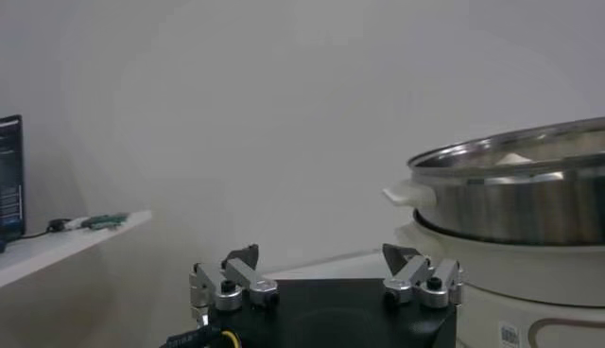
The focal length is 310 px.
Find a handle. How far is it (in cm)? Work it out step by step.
Location: (410, 194)
Edges: (383, 190), (435, 196)
Size in pixels = sqrt((435 - 383)^2 + (196 - 190)^2) = 52 px
Actual size ≈ 6.4 cm
Depth = focal length * actual size / size in pixels = 310 * 6.4 / 52 = 38.2 cm
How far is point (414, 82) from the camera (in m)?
0.657
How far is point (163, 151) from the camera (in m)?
0.714
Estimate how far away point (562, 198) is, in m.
0.254
